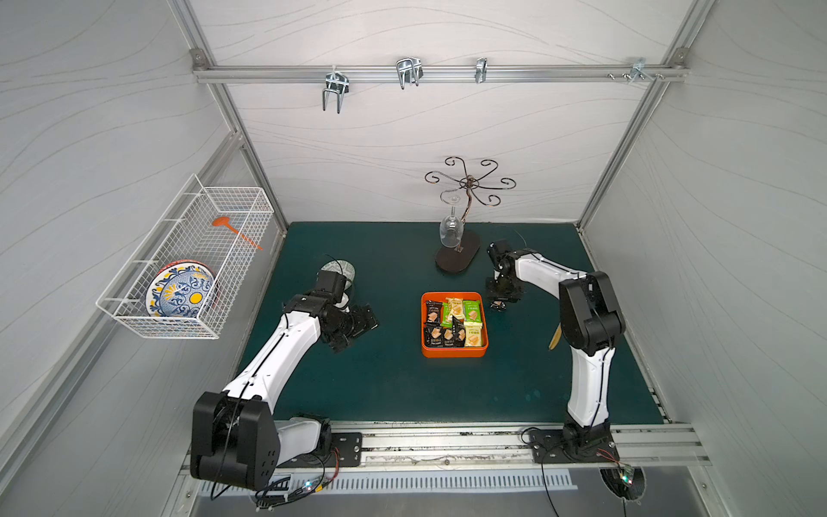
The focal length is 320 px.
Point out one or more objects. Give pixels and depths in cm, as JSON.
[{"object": "colourful patterned plate", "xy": [196, 294], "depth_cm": 63.5}, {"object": "black cookie packet", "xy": [458, 325], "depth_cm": 92.1}, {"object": "metal glass holder stand", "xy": [471, 241], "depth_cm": 111.2}, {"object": "orange spatula", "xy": [223, 221], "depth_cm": 79.2}, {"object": "white wire basket", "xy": [200, 255], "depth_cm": 73.4}, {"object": "green cookie packet", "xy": [471, 309], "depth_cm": 96.7}]
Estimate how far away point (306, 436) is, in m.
0.601
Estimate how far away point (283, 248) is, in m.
1.168
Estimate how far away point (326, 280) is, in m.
0.678
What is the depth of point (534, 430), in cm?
75.1
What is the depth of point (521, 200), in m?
1.203
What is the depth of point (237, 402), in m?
0.423
